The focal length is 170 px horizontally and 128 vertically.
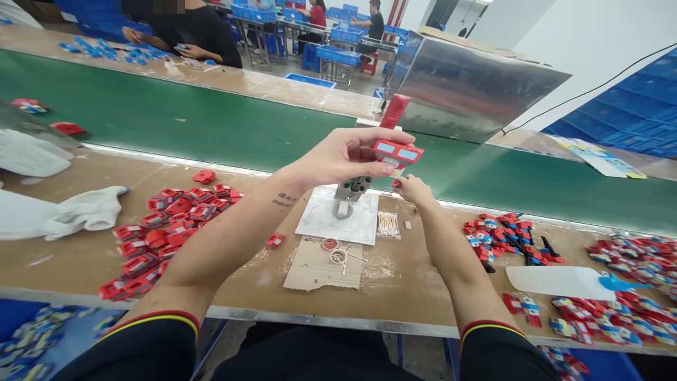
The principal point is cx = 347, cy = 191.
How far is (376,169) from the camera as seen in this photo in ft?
0.570

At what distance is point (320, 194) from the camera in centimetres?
48.4

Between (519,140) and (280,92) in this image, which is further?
(519,140)

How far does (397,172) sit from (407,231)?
35.4cm

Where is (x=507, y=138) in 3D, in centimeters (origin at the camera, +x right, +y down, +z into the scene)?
(113.5, -50.3, 117.7)

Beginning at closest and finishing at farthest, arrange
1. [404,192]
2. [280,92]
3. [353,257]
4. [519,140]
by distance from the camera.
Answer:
[353,257], [404,192], [280,92], [519,140]

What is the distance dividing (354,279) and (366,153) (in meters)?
0.360

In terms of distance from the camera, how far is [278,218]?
209 millimetres

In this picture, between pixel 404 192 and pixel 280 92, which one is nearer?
pixel 404 192

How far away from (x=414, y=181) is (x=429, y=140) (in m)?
0.694

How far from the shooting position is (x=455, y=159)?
1150 millimetres

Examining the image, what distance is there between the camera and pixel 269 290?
0.329 meters

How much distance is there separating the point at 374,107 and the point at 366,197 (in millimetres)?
850

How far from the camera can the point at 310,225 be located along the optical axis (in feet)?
1.374

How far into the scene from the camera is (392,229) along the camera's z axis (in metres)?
0.454

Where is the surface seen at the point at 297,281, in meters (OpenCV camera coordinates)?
(-0.105, 0.248, 0.346)

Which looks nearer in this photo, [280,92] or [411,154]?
[411,154]

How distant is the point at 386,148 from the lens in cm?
16.8

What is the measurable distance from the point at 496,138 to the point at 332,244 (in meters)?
1.410

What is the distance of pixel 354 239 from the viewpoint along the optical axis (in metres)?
0.409

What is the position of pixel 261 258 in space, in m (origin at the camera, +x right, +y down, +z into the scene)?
(-0.194, 0.199, 0.369)

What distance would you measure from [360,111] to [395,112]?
2.876 ft

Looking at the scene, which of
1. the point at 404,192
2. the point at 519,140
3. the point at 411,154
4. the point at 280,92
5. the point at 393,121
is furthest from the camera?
the point at 519,140
